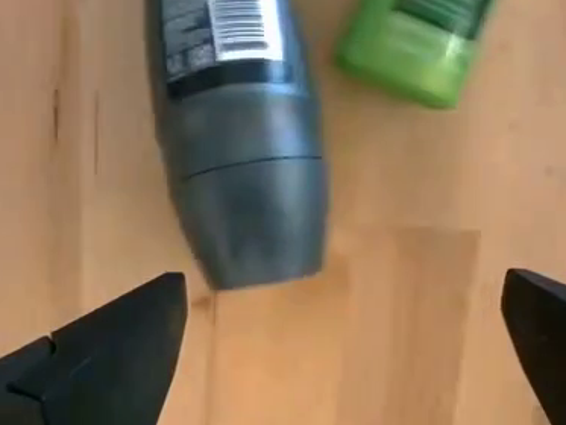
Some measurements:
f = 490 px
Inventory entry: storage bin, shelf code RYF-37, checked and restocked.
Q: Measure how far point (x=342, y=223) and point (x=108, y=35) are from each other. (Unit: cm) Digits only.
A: 9.4
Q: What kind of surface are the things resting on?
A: They are resting on a light brown wooden surface.
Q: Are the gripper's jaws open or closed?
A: The jaws are open, with a wide gap between them.
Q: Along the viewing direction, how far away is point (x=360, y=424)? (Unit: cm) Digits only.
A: 17.8
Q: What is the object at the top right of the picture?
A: A shiny green item, partly out of view
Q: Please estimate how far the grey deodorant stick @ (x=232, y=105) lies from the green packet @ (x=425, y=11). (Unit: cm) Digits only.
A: 5.8
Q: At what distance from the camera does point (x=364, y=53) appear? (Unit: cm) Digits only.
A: 13.8
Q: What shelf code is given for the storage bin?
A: RYF-37
